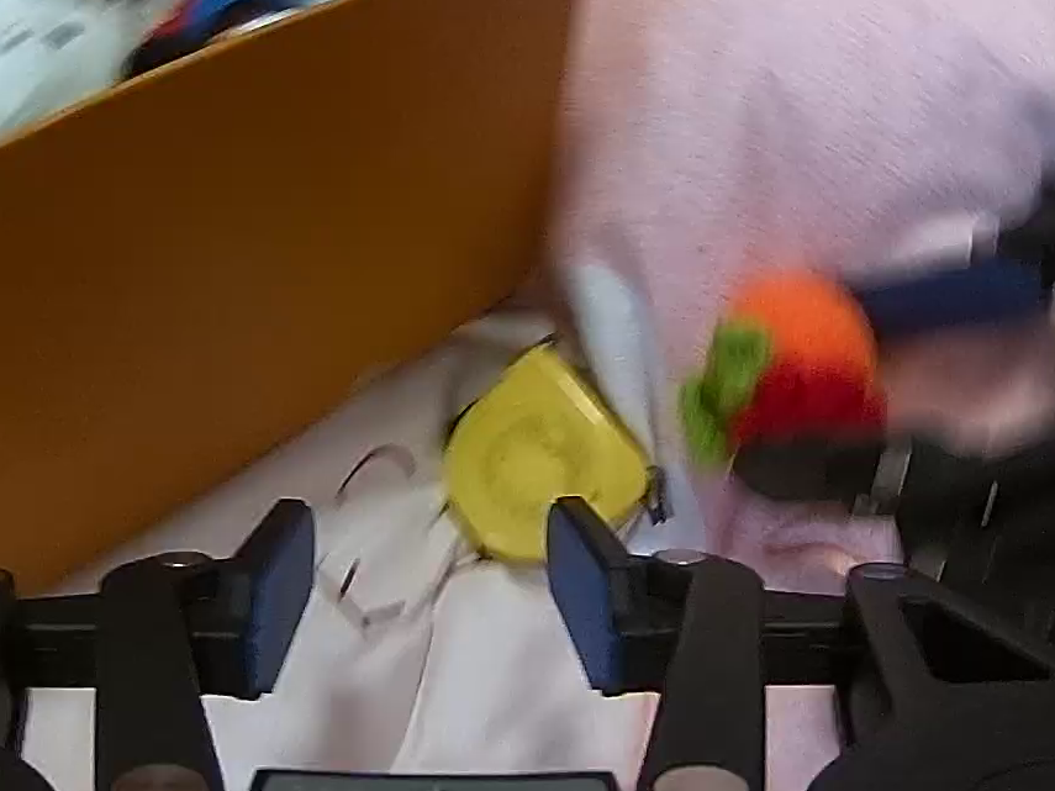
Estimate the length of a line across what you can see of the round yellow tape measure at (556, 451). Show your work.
True size ≈ 5.1 cm
Edge pixels: (465, 529), (607, 409)
Size in pixels = √((607 - 465)² + (529 - 409)²) = 186 px
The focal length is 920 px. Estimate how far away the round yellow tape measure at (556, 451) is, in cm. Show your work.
Depth = focal length × true size / size in pixels = 920 × 5.1 / 186 = 25.2 cm
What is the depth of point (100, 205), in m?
0.152
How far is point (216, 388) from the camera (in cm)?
20.6
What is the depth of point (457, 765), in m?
0.207
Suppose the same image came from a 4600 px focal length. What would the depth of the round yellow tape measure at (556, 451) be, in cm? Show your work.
Depth = focal length × true size / size in pixels = 4600 × 5.1 / 186 = 126.1 cm
